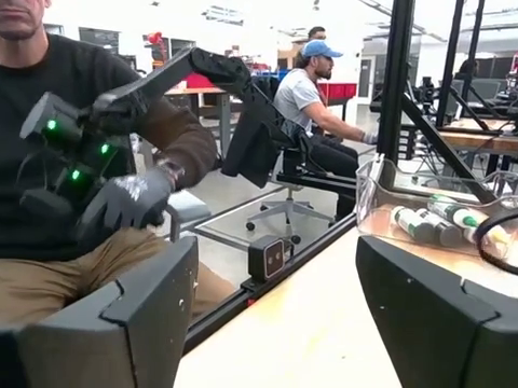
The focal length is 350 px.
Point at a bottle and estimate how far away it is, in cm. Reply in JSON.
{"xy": [419, 230], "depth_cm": 57.1}
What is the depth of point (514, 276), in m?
0.476
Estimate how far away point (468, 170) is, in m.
0.663
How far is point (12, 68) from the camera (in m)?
0.603
